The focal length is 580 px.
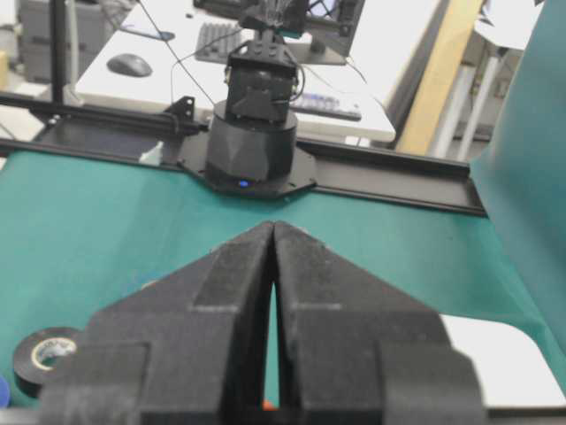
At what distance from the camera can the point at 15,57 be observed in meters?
2.529

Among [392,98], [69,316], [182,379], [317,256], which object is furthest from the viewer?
[392,98]

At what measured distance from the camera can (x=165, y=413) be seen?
0.234 feet

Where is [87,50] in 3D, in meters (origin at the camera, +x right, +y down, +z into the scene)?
(-0.838, -0.747, 2.512)

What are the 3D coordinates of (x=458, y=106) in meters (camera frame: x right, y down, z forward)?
(0.711, -0.451, 2.273)

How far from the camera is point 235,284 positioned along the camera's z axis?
102mm

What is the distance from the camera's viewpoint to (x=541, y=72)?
28.22 inches

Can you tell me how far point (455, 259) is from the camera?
28.56 inches

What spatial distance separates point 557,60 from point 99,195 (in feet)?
1.876

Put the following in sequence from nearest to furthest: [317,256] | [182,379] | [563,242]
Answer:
[182,379], [317,256], [563,242]

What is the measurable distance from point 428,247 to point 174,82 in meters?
0.626

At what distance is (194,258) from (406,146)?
1770 millimetres

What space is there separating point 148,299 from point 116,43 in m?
1.296

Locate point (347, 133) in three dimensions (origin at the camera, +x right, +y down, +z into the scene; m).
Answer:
(0.132, -0.169, 1.112)

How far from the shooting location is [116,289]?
0.567 m

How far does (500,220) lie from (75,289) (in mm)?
551

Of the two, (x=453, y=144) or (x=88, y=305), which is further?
(x=453, y=144)

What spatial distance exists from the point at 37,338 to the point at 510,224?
58.5cm

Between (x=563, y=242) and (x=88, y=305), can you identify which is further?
(x=563, y=242)

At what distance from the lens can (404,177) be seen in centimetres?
90.6

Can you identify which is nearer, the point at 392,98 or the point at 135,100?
the point at 135,100

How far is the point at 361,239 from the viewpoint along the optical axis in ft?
2.390

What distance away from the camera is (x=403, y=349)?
3.10 inches
